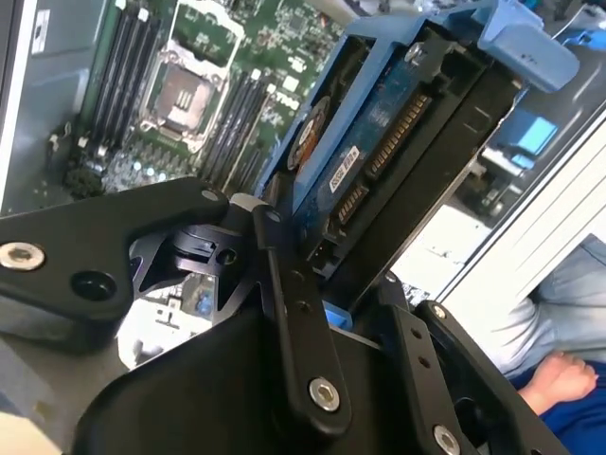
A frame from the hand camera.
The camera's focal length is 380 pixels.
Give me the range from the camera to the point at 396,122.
As far as I can tell, the point at 396,122 is 10.0cm from the camera.
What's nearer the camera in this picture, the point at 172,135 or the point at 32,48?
In this photo, of the point at 172,135 and the point at 32,48, the one closer to the camera is the point at 32,48.
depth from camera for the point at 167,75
The camera is separated from the point at 167,75 by 39.5cm.
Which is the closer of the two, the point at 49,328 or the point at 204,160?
Between the point at 49,328 and the point at 204,160, the one that comes first in depth is the point at 49,328.
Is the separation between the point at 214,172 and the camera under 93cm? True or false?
true
